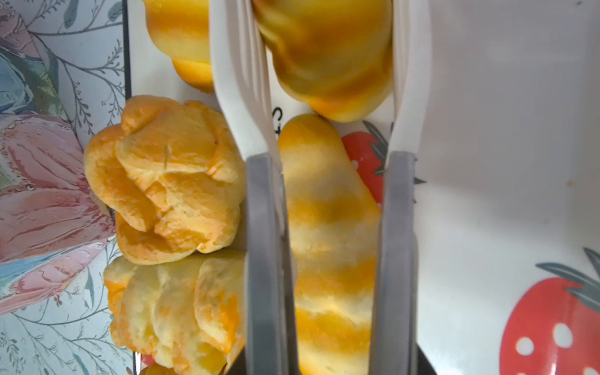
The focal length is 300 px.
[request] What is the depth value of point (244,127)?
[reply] 0.078 meters
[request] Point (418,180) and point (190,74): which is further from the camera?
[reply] point (190,74)
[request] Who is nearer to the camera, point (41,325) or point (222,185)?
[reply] point (222,185)
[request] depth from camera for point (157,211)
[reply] 0.168 meters
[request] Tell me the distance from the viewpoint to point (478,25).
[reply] 0.117 meters
